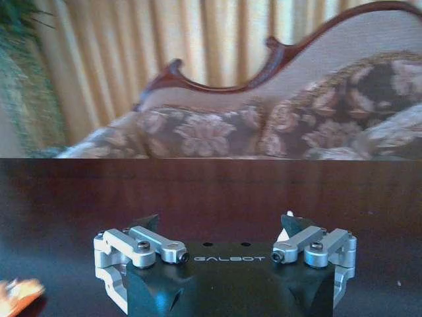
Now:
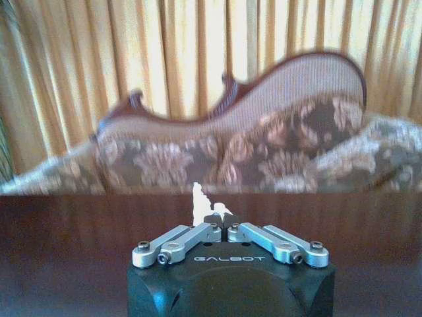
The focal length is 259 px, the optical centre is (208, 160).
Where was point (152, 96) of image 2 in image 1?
[192, 65]
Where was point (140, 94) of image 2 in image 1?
[179, 63]
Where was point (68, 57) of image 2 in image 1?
[109, 27]
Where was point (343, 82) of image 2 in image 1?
[408, 40]
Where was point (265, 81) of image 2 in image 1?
[313, 43]
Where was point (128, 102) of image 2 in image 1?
[168, 71]
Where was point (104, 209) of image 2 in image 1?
[156, 173]
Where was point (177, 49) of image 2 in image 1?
[217, 13]
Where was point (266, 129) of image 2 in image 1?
[313, 96]
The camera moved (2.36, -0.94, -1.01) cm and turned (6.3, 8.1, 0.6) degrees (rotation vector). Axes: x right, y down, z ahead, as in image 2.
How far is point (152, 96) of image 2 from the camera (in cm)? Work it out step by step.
In image 1: (192, 65)
Lens distortion: small
Without the rotation = (192, 65) rotated by (-6.3, -8.1, -0.6) degrees = (155, 95)
Disparity in x = 155 - 152 = 3 px, too small to triangulate
Depth by eye ≈ 211.3 cm
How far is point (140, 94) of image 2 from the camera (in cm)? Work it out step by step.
In image 1: (179, 63)
Lens distortion: small
Without the rotation = (179, 63) rotated by (-6.3, -8.1, -0.6) degrees = (142, 93)
Disparity in x = 142 - 140 = 2 px, too small to triangulate
Depth by eye ≈ 161.9 cm
